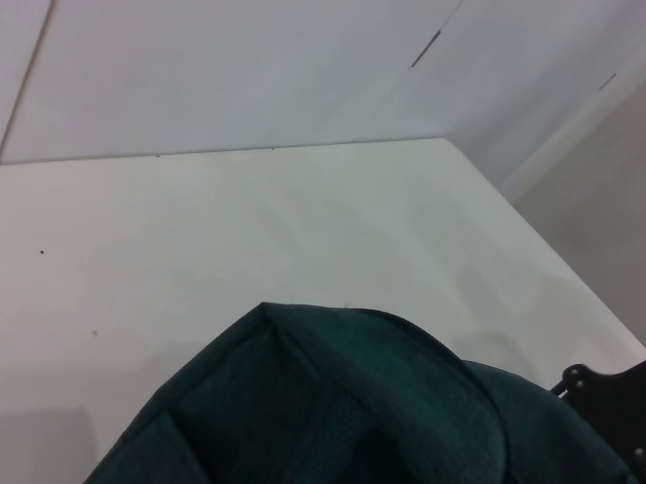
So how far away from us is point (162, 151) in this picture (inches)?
18.7 inches.
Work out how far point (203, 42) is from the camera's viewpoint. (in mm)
397 millimetres.
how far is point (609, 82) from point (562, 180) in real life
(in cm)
34.0 centimetres.
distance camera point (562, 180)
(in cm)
141.4 centimetres.
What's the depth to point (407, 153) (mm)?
751 millimetres.
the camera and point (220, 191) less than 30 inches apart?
Yes.
